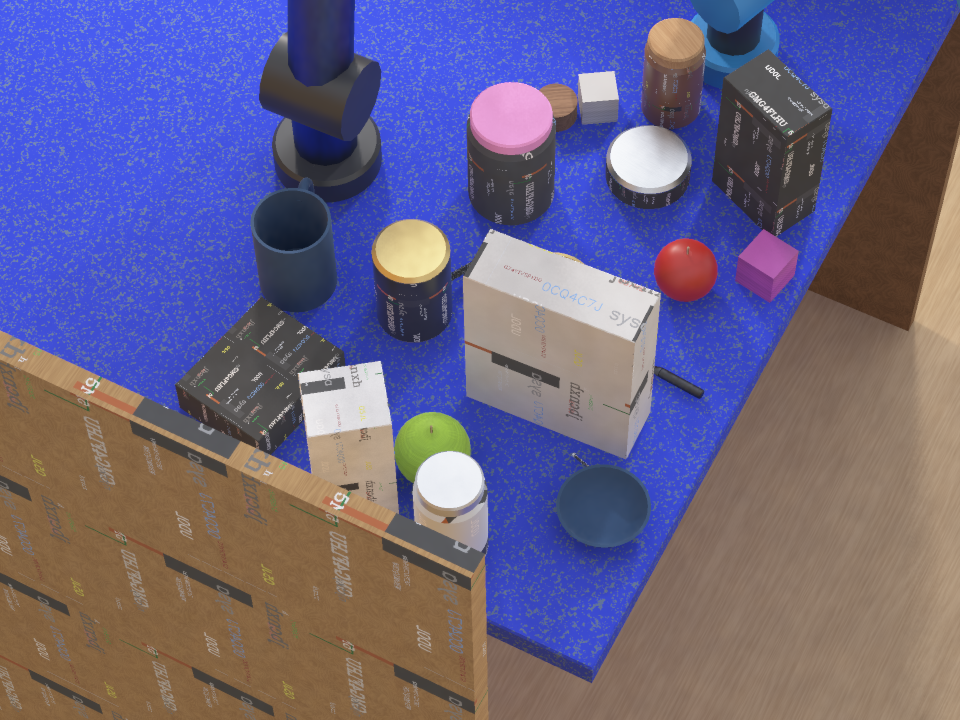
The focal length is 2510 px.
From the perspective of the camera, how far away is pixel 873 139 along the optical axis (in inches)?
100.54

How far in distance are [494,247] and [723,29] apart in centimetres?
42.8

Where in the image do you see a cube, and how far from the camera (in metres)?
(598, 97), 2.540 metres

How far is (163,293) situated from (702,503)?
986 mm

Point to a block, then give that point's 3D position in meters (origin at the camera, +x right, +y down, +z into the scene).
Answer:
(766, 265), at (0.276, -0.091, 2.422)

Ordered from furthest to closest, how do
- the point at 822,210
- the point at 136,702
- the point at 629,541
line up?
1. the point at 822,210
2. the point at 629,541
3. the point at 136,702

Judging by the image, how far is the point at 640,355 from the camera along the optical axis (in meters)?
2.230

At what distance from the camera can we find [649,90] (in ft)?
8.278

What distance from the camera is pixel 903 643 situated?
310.1 centimetres

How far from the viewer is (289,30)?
2.371 m

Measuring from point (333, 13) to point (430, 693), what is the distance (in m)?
0.767

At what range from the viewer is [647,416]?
7.802 feet

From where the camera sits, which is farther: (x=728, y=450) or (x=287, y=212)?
(x=728, y=450)

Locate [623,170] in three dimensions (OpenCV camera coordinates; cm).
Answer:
(14.2, -18.8, 249.3)

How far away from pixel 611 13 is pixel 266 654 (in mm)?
981

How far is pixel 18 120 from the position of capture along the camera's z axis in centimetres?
257.9

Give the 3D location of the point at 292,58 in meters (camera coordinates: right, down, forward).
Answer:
(-0.179, -0.287, 2.392)

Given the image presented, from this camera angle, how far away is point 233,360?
236.9 centimetres

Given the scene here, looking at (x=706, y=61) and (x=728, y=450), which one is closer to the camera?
(x=706, y=61)
